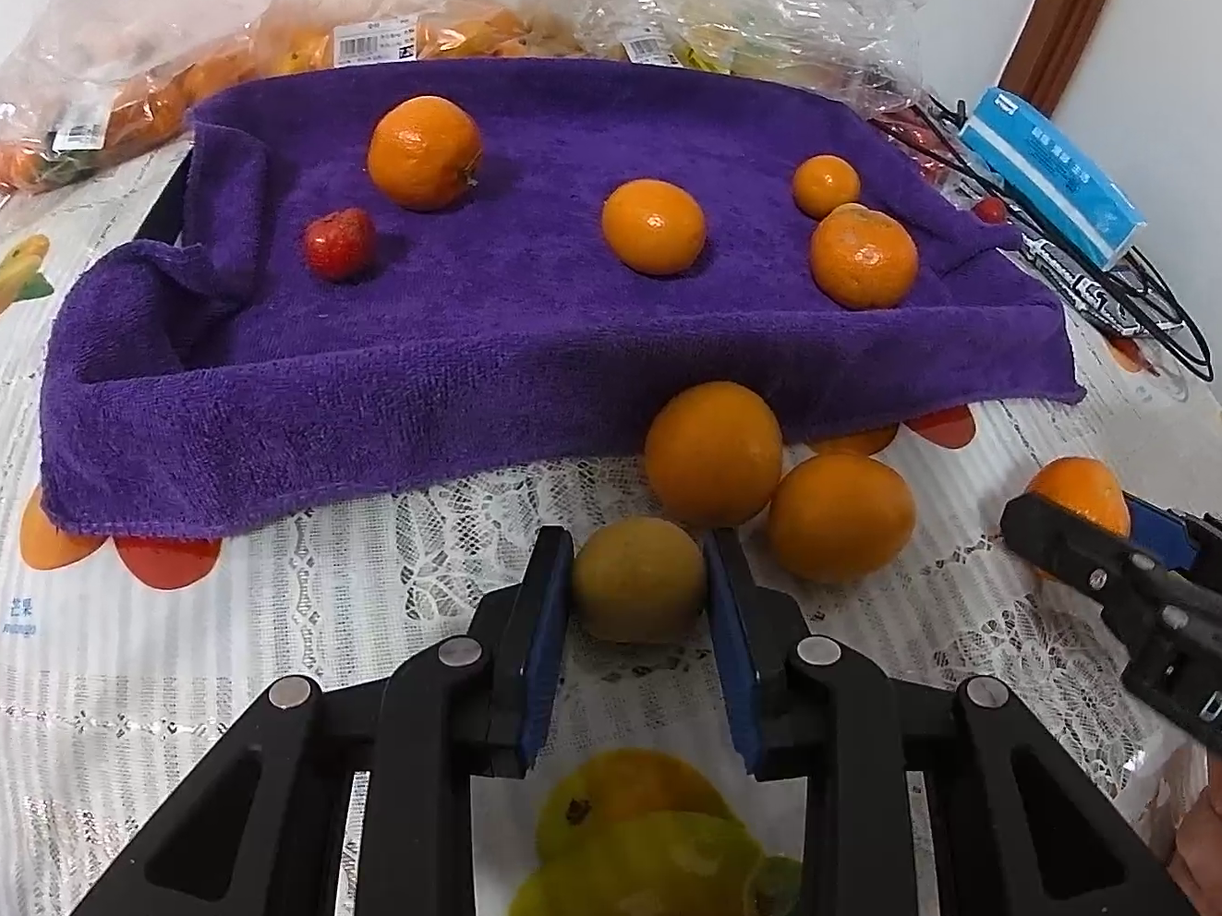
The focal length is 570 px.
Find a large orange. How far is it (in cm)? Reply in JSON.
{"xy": [715, 449], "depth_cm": 12.4}
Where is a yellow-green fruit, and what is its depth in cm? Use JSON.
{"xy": [633, 782], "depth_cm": 9.6}
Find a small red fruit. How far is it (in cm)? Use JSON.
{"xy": [340, 240], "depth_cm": 15.1}
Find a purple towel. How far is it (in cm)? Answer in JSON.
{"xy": [222, 390], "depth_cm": 9.4}
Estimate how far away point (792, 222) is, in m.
0.242
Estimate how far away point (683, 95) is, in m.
0.276
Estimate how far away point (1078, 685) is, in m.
0.118
